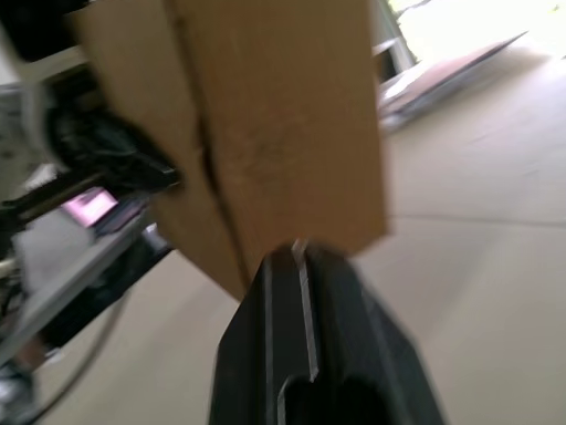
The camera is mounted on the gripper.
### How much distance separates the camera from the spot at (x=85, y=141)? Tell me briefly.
0.186 metres or so.

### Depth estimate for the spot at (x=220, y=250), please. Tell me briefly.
About 0.137 metres from the camera.

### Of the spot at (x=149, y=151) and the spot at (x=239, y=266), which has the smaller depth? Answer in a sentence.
That would be the spot at (x=239, y=266).

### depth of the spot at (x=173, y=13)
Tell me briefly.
Roughly 0.094 metres.

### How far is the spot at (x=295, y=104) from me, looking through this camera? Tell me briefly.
0.119 metres or so.

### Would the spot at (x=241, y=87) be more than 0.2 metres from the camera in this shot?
nope

